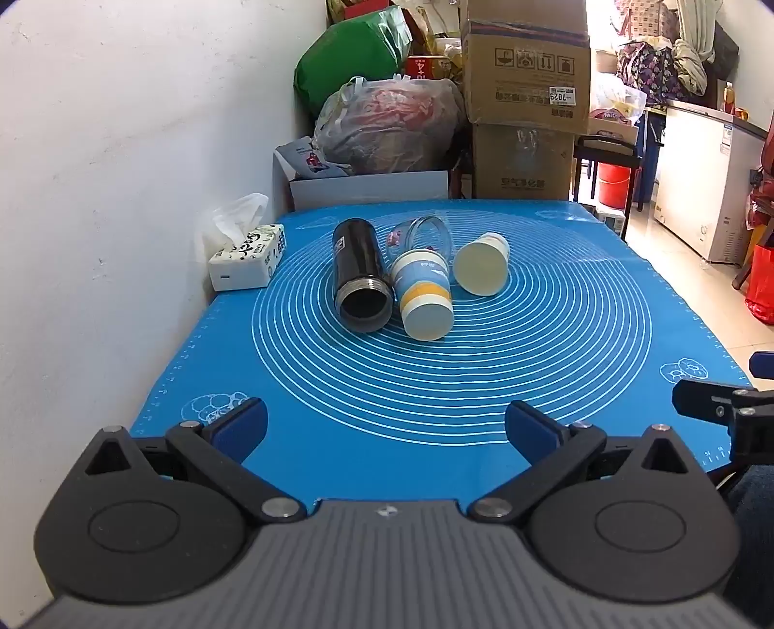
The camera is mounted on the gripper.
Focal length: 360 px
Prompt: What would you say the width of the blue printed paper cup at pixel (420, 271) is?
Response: 5.6 cm

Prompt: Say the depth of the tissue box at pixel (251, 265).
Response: 48.4 cm

